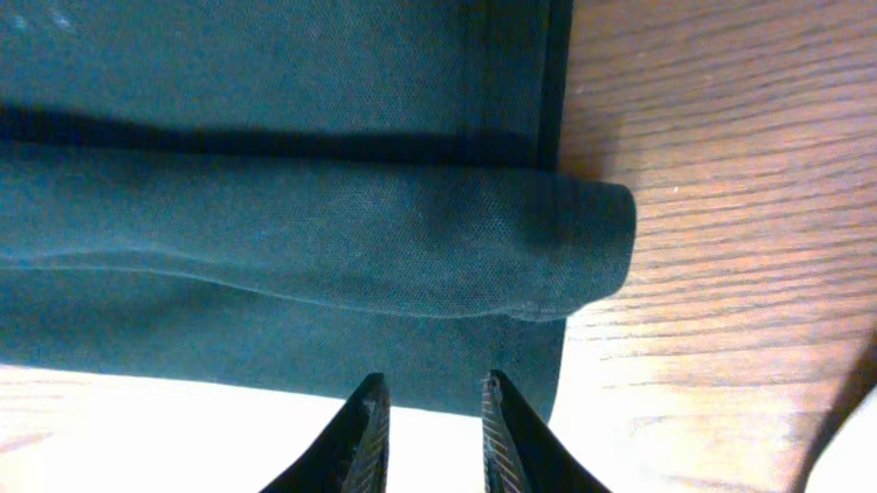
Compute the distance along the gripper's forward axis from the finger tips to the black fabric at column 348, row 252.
~0.033 metres
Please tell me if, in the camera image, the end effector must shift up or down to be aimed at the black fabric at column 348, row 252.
Up
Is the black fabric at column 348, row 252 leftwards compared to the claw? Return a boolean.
True
